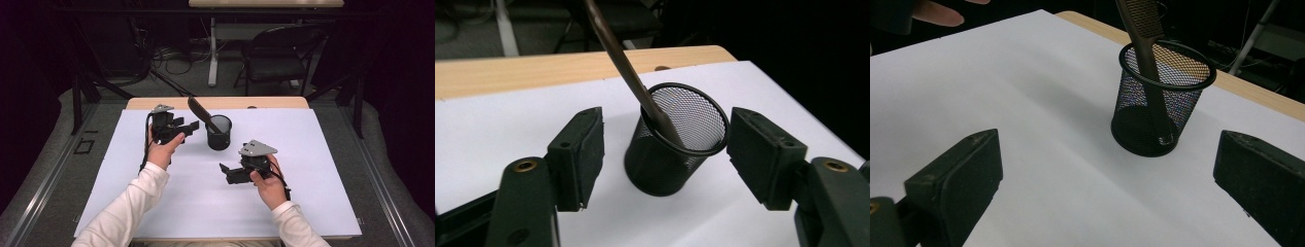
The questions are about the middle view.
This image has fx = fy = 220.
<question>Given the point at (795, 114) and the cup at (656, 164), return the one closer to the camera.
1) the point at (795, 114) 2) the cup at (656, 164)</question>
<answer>2)</answer>
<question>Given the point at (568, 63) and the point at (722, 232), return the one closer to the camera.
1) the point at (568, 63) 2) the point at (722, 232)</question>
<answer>2)</answer>
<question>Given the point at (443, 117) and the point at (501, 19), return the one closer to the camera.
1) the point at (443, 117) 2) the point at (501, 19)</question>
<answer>1)</answer>
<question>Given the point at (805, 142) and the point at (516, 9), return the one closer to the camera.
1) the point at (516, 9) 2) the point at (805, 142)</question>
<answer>2)</answer>
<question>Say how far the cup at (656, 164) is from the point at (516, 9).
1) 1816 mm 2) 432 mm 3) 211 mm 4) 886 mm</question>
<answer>1)</answer>
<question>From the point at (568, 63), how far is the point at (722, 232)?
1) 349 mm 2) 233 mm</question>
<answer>1)</answer>
